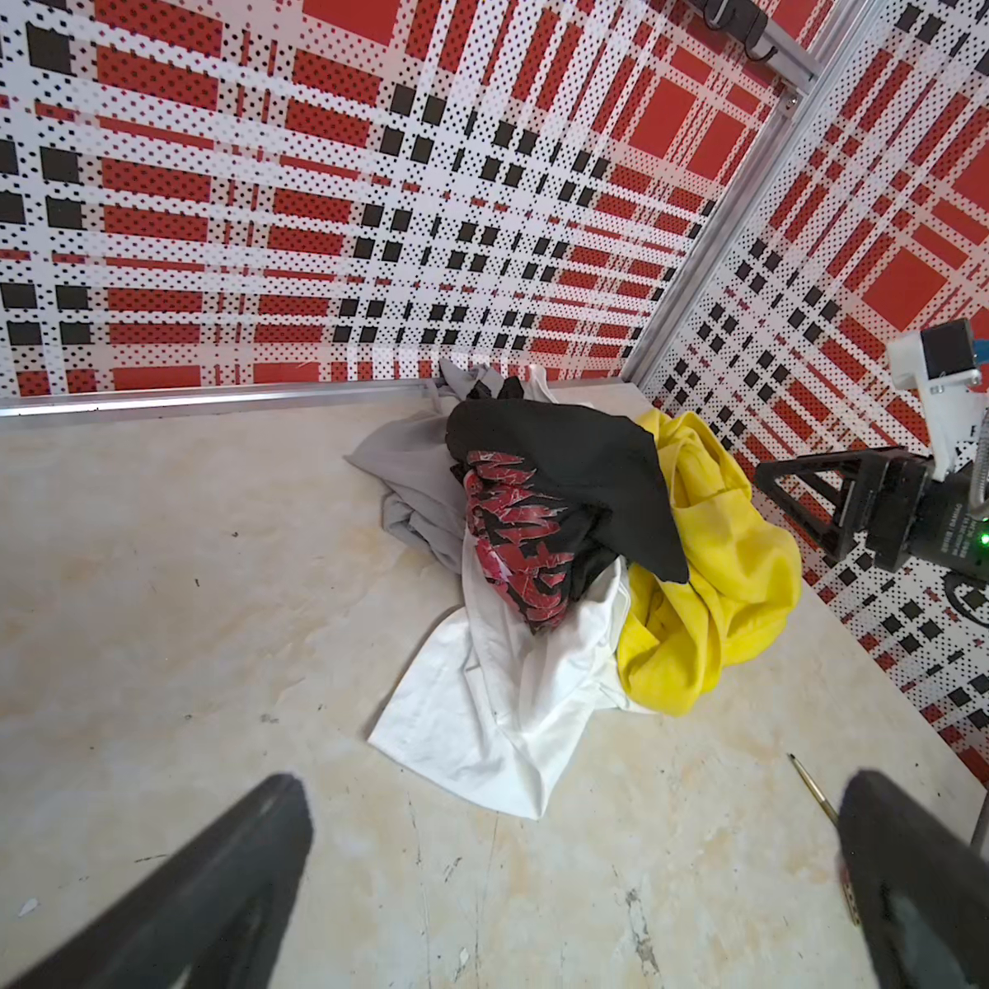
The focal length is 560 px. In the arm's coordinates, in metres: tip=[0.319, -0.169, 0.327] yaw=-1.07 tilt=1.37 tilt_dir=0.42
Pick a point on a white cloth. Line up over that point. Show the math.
White cloth: pixel (499, 695)
Going straight down, the gripper lands: below the image
Offset right in the image ≈ 0.068 m
Offset up in the image ≈ 0.209 m
Image right, in the arm's axes = (cos(yaw), sin(yaw)) = (cos(-1.07), sin(-1.07)) = (0.480, -0.877)
Image up, in the arm's axes = (-sin(yaw), cos(yaw)) = (0.877, 0.480)
Move = offset right × image right + offset up × image up = 0.068 × (0.480, -0.877) + 0.209 × (0.877, 0.480) = (0.216, 0.041) m
New position = tip + move = (0.319, -0.169) + (0.216, 0.041) = (0.535, -0.128) m
Length of the move = √(0.216² + 0.041²) = 0.220 m
Lined up already (within 0.02 m)? 0.220 ≥ 0.02, so no
